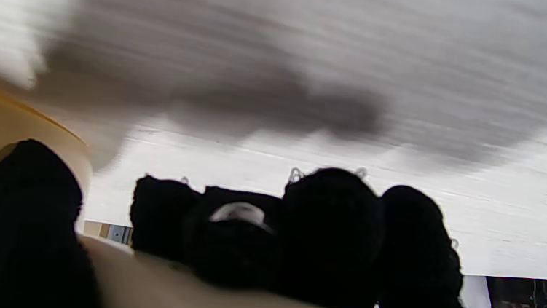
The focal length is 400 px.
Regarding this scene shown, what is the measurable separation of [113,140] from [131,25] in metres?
0.075

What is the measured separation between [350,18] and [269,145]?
65mm

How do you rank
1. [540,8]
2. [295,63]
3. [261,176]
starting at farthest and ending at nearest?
[261,176] → [295,63] → [540,8]

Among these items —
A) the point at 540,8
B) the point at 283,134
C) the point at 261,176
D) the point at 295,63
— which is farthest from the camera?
the point at 261,176

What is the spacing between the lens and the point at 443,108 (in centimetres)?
8.7

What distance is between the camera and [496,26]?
6.0cm

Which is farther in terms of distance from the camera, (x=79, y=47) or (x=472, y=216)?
(x=472, y=216)

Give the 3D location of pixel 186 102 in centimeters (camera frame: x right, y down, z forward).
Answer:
(-2.2, -1.3, 10.0)

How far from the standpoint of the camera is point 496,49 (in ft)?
0.214

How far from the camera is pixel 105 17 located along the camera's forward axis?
0.070 metres

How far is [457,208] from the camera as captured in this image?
169mm

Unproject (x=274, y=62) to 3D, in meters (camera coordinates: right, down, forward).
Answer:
(0.000, -0.018, 0.078)

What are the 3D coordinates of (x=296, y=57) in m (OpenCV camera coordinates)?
(0.004, -0.018, 0.075)

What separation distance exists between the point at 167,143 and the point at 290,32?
0.079m

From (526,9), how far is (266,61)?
0.042 meters

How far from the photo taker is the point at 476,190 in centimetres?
14.0

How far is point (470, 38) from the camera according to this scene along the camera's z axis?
6.3 cm

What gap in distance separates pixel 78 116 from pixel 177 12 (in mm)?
67

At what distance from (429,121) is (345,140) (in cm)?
2.4

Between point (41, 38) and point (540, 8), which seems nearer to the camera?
point (540, 8)

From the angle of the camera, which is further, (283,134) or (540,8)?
(283,134)

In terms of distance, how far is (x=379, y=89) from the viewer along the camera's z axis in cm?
8.3

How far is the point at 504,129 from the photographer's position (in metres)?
0.093
